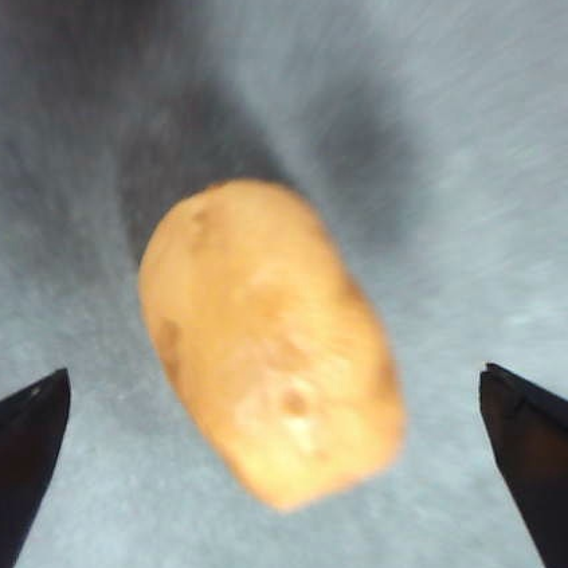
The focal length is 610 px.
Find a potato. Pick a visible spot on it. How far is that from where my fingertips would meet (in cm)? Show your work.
Where the fingertips would meet: pixel (276, 387), depth ≈ 13.3 cm
Potato: pixel (269, 337), depth ≈ 14.2 cm
Ahead = object depth - fingertip depth = 14.2 - 13.3 = 0.9 cm
Right of the fingertips ≈ -0.2 cm
Down from the fingertips ≈ -1.0 cm
Distance = √(ahead² + right² + down²) = √(0.9² + (-0.2)² + (-1.0)²) = 1.4 cm
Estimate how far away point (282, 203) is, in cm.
15.7
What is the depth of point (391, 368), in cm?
15.3
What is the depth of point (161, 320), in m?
0.159
